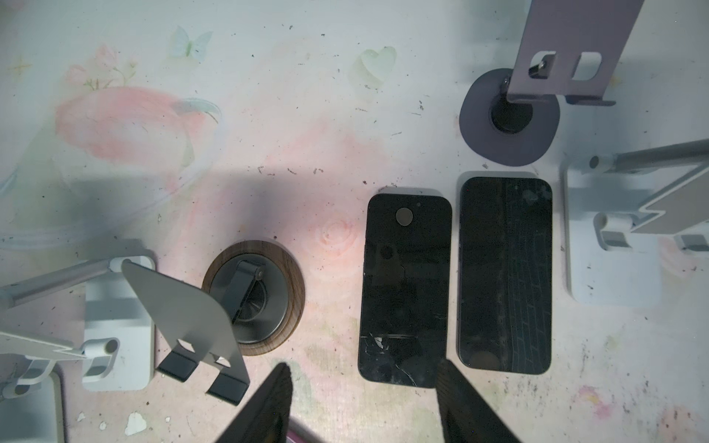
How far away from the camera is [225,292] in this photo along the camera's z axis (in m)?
0.20

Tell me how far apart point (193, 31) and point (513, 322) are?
40.4 cm

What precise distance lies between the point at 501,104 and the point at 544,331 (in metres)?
0.18

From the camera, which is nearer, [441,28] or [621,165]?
[621,165]

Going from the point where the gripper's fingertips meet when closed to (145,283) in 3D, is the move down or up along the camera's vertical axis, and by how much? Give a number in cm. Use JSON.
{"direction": "up", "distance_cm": 2.2}

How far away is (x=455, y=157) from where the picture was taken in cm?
22.7

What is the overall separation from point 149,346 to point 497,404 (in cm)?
30.5

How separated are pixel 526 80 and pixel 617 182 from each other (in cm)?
12.7

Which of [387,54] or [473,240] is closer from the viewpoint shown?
[473,240]

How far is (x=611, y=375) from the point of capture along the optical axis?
0.653ft

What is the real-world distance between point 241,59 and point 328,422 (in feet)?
1.08

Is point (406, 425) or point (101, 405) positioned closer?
point (406, 425)

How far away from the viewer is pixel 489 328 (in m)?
0.20

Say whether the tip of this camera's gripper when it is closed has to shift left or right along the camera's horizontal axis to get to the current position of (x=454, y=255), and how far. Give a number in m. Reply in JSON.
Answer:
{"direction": "right", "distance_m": 0.084}

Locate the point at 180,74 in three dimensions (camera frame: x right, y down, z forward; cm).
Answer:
(-18.4, -15.0, 25.9)

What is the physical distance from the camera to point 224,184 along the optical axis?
0.24 meters

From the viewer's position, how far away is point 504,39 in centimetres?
23.4

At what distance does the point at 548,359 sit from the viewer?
19.7 cm

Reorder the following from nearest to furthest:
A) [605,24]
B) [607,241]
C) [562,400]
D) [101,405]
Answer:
[605,24], [607,241], [562,400], [101,405]

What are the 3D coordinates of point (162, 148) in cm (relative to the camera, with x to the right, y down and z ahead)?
(-19.6, -7.6, 25.1)

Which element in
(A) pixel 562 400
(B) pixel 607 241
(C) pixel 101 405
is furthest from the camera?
(C) pixel 101 405

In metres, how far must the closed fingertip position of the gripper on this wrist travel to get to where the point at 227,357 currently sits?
0.12

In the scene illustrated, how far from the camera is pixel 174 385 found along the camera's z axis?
0.740 feet

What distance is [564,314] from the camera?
0.21 m

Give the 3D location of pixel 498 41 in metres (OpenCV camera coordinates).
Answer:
(0.133, -0.165, 0.235)

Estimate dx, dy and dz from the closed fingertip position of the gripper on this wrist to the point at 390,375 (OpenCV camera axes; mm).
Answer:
(27, 62, 112)

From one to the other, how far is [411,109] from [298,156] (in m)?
0.11
